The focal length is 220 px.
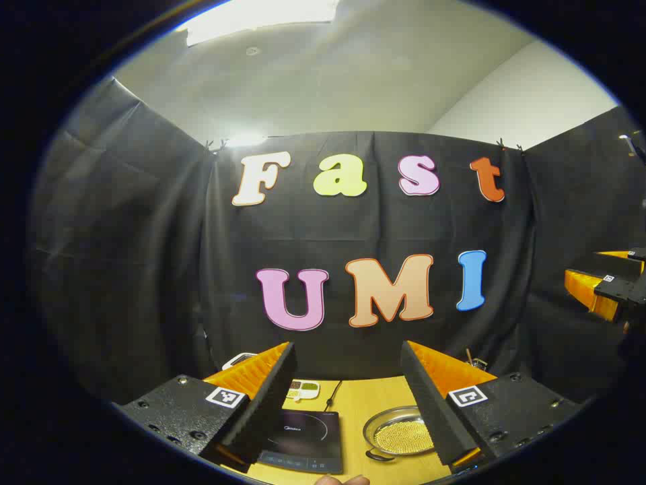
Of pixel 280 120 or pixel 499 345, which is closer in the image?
pixel 499 345

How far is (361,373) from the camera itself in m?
0.761

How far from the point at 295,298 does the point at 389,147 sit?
0.848 metres

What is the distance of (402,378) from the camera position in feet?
2.355

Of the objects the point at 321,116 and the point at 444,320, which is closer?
the point at 444,320

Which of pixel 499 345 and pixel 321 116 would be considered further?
pixel 321 116

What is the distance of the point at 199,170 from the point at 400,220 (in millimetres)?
1023

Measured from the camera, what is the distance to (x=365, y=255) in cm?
80.7

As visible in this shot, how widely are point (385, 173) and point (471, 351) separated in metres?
1.008

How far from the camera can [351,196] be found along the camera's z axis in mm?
854

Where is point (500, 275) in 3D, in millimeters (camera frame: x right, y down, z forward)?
(780, 168, 702)

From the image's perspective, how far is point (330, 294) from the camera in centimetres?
80.9

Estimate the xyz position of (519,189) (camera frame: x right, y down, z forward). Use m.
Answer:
(0.929, -0.303, 0.682)

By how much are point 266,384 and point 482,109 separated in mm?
1906

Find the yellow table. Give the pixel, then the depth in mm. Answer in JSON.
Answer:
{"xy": [365, 404], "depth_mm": 561}

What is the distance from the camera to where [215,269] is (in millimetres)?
897

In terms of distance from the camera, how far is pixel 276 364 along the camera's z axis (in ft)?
0.353

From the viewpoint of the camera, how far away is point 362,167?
2.833 ft
